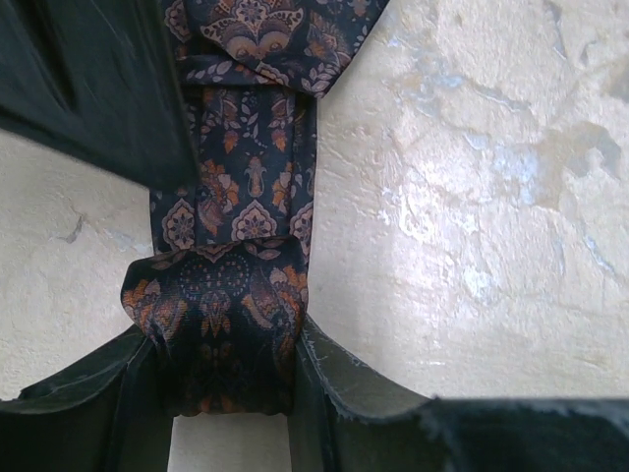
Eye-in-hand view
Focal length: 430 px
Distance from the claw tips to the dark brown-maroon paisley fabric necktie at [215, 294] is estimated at 4.1cm.
